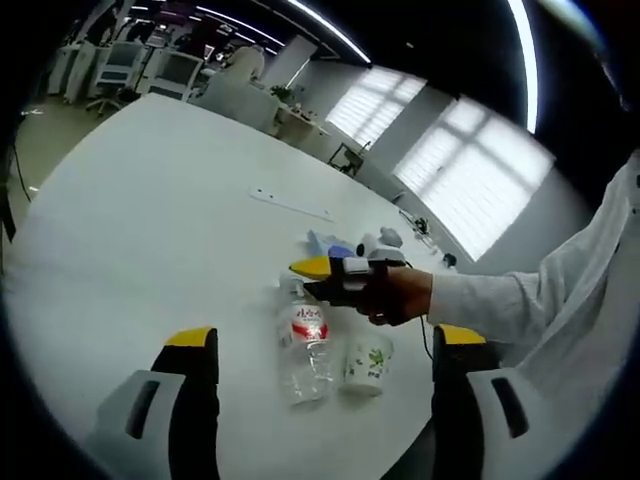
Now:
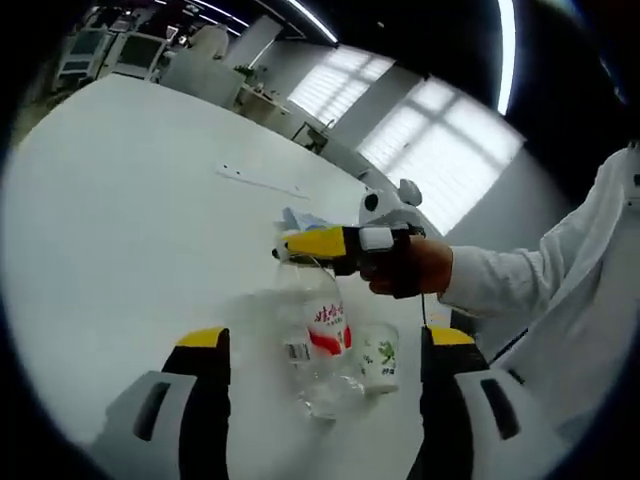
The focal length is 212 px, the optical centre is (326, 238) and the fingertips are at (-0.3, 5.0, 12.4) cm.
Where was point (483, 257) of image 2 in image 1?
[466, 282]
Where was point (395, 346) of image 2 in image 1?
[385, 355]
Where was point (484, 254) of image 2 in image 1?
[468, 279]
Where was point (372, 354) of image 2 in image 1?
[363, 358]
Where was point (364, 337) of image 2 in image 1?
[357, 343]
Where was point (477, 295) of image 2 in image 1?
[459, 317]
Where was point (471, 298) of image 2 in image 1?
[453, 319]
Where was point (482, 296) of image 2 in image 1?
[464, 318]
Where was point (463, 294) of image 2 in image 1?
[445, 316]
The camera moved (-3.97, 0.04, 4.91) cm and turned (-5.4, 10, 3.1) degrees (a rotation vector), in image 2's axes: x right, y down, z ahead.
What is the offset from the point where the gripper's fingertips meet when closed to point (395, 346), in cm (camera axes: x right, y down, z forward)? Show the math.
Match in image 1: (385, 355)
Lens distortion: noticeable, but triangulation still works here
With the camera's turn undone = (385, 355) rotated by (5.4, -10, -3.1) degrees = (350, 325)
Parallax in x = 350 − 395 = -45 px
Pixels from centre = 350 − 326 = 24 px
Depth = (focal length × move right − pixels from centre × move ahead) ÷ parallax = (212 × (-3.97) − 24 × 4.91) ÷ (-45) = (-841.64 − 117.84) ÷ (-45) = -959.48 ÷ (-45) = 21.3 cm
Right of the camera ≈ 8.1 cm
Down from the camera ≈ 12.6 cm
Offset = (right, down, depth) − fingertips = (8.1, 12.6, 21.3) − (-0.3, 5.0, 12.4) = (8.4, 7.6, 8.9) cm
Between the fingers? no
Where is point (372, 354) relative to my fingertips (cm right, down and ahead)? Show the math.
Match in image 1: (363, 358)
Lens distortion: noticeable, but triangulation still works here
With the camera's turn undone = (363, 358) rotated by (5.4, -10, -3.1) degrees = (330, 330)
Parallax in x = 330 − 372 = -42 px
Pixels from centre = 330 − 326 = 4 px
Depth = (focal length × move right − pixels from centre × move ahead) ÷ parallax = (212 × (-3.97) − 4 × 4.91) ÷ (-42) = (-841.64 − 19.64) ÷ (-42) = -861.28 ÷ (-42) = 20.5 cm
Right of the camera ≈ 5.1 cm
Down from the camera ≈ 12.9 cm
Offset = (right, down, depth) − fingertips = (5.1, 12.9, 20.5) − (-0.3, 5.0, 12.4) = (5.4, 7.9, 8.1) cm
Between the fingers? no
